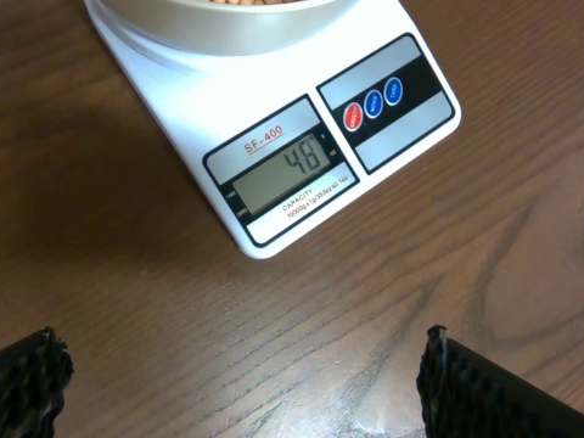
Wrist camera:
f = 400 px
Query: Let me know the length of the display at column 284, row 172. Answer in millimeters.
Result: 51
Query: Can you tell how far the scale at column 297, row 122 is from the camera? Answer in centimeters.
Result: 20.8
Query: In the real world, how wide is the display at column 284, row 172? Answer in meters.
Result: 0.020
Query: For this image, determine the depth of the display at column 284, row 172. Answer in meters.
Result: 0.205
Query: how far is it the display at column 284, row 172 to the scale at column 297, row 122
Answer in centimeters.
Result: 2.8
